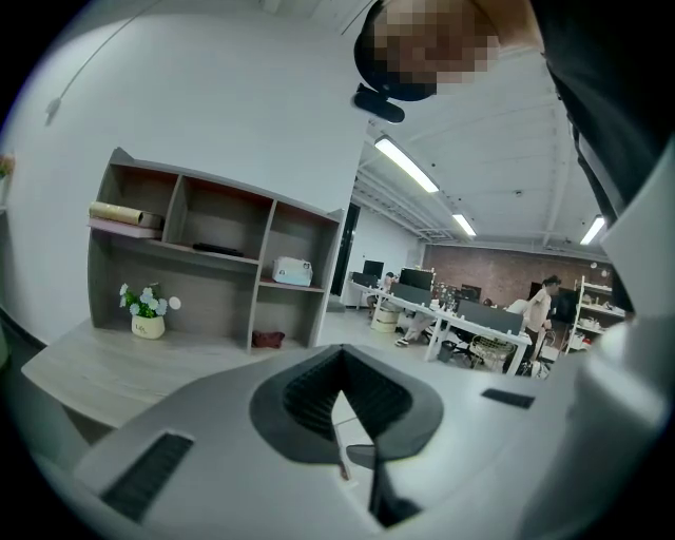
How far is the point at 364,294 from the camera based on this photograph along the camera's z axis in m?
3.923

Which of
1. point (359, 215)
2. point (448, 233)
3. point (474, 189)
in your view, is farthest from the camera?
point (448, 233)

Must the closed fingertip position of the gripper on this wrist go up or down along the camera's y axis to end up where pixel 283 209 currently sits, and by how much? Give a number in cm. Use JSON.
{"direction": "up", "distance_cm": 26.9}

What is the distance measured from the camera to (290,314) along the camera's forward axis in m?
0.642

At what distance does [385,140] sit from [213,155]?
1.518m

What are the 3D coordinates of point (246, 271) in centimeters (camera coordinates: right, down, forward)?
(-33.5, 0.5, 53.3)

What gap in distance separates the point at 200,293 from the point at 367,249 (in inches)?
143.97

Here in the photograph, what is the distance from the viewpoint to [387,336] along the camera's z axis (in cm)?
248.3

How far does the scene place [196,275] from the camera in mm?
445

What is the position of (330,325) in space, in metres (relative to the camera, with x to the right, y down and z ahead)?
(-0.123, 0.933, 2.587)

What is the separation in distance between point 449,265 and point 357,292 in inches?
117.97

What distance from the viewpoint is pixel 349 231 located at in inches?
145.00

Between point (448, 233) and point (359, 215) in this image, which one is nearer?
point (359, 215)

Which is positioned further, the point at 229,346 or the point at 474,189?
the point at 474,189

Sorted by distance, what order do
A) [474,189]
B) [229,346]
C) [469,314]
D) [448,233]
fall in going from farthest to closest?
[448,233] → [474,189] → [469,314] → [229,346]

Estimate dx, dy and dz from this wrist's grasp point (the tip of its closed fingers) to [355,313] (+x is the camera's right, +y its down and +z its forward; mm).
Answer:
(399, 934, 3389)

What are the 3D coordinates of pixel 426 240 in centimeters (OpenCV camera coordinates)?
(294.5, -97.5, 482.2)

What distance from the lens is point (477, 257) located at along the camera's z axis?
3.571m

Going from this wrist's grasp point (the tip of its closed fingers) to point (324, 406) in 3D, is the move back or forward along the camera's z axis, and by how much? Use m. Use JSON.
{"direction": "back", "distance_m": 0.027}

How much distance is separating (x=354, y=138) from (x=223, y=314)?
1.002m

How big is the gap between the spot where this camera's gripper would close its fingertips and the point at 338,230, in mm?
514

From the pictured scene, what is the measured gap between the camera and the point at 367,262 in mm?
3397

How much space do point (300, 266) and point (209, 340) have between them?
0.436 meters

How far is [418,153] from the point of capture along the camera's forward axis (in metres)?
1.751

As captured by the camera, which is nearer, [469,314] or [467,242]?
[469,314]

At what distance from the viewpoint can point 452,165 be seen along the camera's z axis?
1.699m

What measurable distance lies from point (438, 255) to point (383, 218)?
224.3 centimetres
